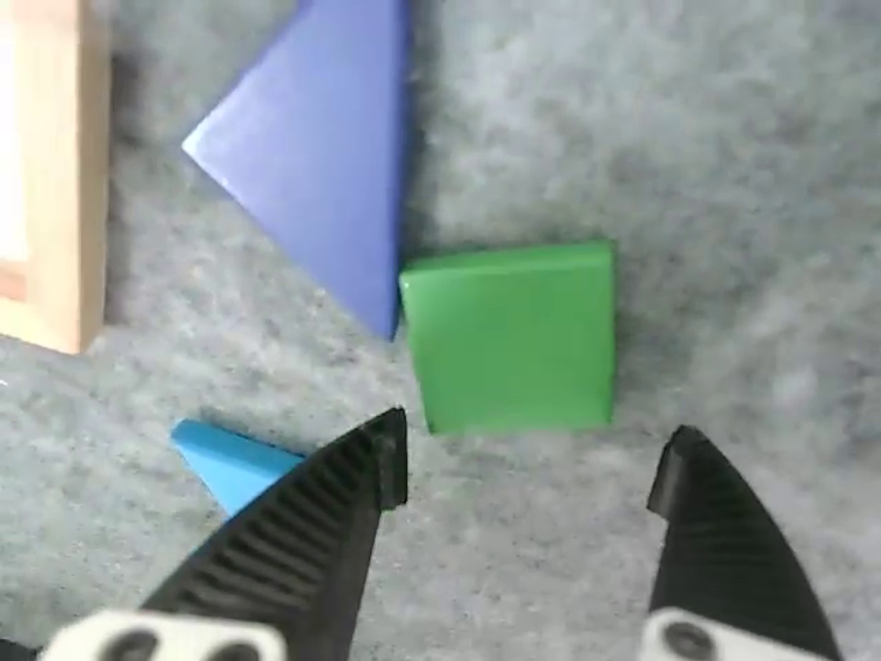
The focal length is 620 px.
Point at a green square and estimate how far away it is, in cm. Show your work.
Position in the image: (510, 335)
Opposite edges: (410, 351), (614, 332)
Apparent span = √((614 - 410)² + (351 - 332)²) = 205 px
Actual span ≈ 3.4 cm
Distance from the camera = focal length · actual span / apparent span = 620 · 3.4 / 205 = 10.3 cm
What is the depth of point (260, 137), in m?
0.09
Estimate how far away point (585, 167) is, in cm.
9.8
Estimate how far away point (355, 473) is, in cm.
10.4
